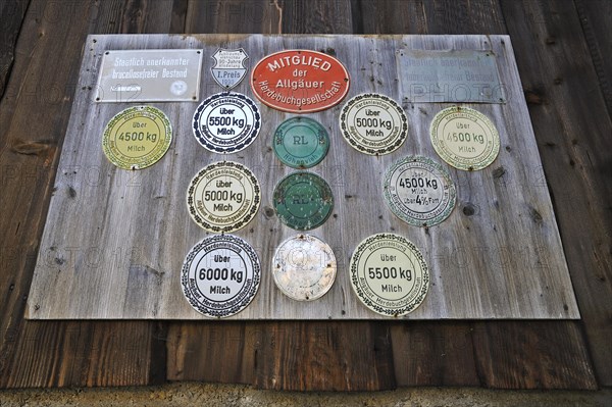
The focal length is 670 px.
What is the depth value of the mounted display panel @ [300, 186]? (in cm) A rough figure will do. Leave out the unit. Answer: 140
